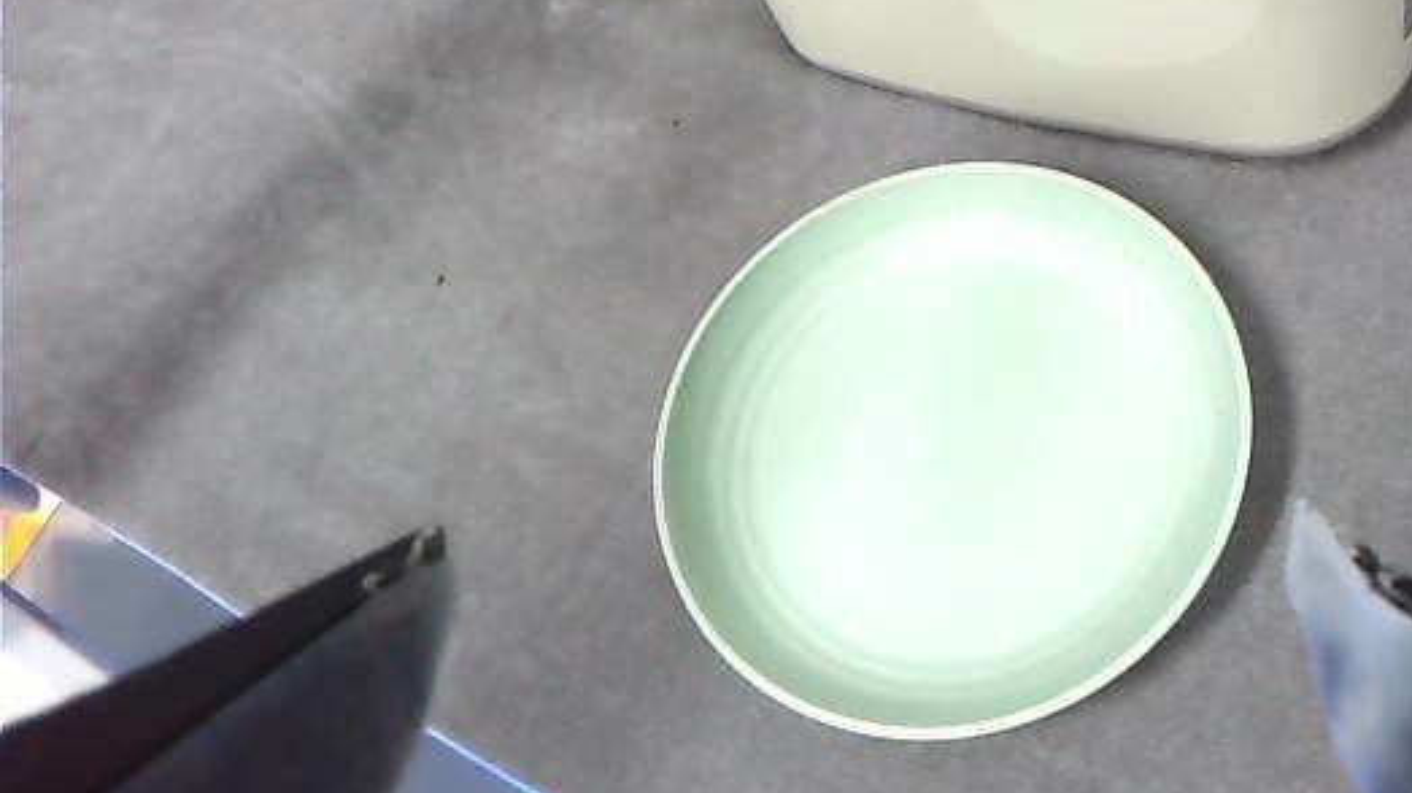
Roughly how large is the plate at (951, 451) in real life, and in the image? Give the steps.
Actual size ≈ 19.7 cm
Edge pixels: (657, 451), (1248, 451)
Apparent size = 1248 − 657 = 591 px
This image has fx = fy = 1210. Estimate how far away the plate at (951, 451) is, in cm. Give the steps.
Distance = focal length × actual size / apparent size = 1210 × 19.7 / 591 = 40.3 cm
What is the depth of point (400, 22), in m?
0.61
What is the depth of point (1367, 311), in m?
0.40
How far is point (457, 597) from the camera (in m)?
0.45
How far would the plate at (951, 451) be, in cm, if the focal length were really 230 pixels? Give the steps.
Distance = focal length × actual size / apparent size = 230 × 19.7 / 591 = 7.7 cm
